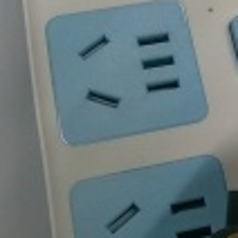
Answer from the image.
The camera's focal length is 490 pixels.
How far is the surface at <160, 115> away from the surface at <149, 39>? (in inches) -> 0.8 inches
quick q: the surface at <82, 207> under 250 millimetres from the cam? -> Yes
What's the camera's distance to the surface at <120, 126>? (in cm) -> 12.0 centimetres
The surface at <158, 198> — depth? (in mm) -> 113 millimetres
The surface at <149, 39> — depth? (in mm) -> 128 millimetres
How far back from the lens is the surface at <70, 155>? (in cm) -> 12.0 centimetres
